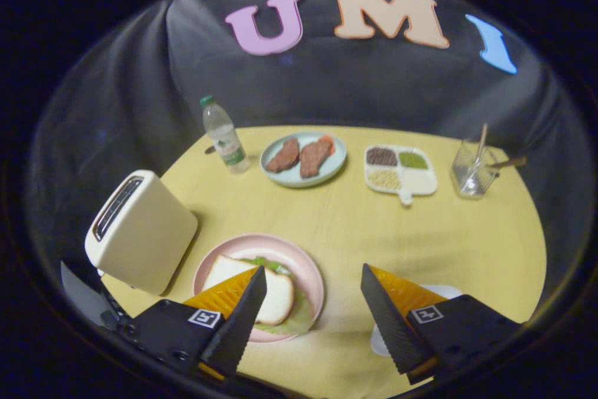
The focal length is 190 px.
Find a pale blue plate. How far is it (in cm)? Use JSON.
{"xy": [289, 179], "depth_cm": 42.7}
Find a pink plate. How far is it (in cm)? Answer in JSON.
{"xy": [249, 246], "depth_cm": 30.2}
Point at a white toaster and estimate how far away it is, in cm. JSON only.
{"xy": [158, 221], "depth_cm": 24.2}
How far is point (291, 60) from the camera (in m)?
0.487
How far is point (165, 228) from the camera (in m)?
0.258
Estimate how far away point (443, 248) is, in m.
0.279
